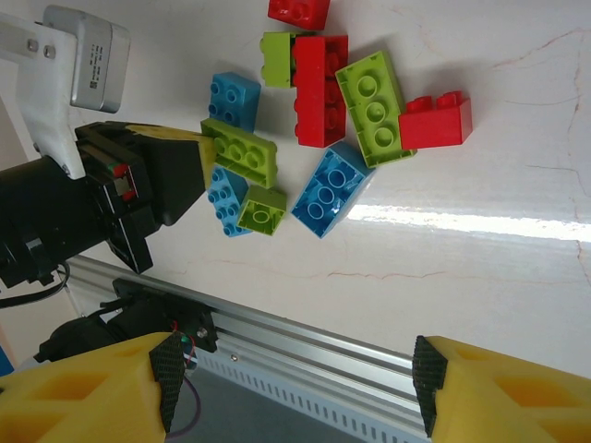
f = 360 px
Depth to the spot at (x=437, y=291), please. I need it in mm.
around 261 mm
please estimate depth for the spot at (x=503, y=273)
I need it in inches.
around 9.1 in
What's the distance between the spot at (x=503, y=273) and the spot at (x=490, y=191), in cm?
around 5.6 cm
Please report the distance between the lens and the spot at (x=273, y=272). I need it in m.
around 0.348 m
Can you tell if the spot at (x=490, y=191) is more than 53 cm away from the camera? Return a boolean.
false
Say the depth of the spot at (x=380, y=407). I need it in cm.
around 34.5 cm
